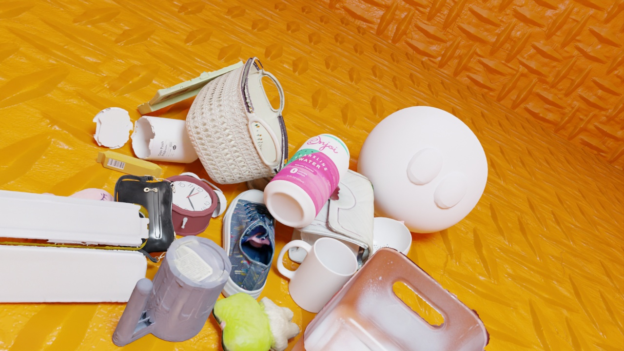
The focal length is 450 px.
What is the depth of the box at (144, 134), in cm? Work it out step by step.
Edges: (93, 135), (197, 155)
Physical span: about 18.0 cm
Span in the image = sqrt((197 - 93)^2 + (155 - 135)^2) = 106 px
Depth = focal length * physical span / span in the image = 450 * 18.0 / 106 = 76.4 cm
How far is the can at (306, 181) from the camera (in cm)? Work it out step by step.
Edges: (338, 137), (276, 220)
Physical span: about 16.7 cm
Span in the image = sqrt((338 - 276)^2 + (220 - 137)^2) = 104 px
Depth = focal length * physical span / span in the image = 450 * 16.7 / 104 = 72.3 cm
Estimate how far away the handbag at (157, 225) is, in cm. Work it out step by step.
Edges: (147, 175), (152, 261)
Physical span: about 11.8 cm
Span in the image = sqrt((152 - 147)^2 + (261 - 175)^2) = 86 px
Depth = focal length * physical span / span in the image = 450 * 11.8 / 86 = 61.7 cm
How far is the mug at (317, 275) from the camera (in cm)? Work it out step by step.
Edges: (345, 244), (293, 299)
Physical span: about 11.7 cm
Span in the image = sqrt((345 - 293)^2 + (299 - 244)^2) = 76 px
Depth = focal length * physical span / span in the image = 450 * 11.7 / 76 = 69.3 cm
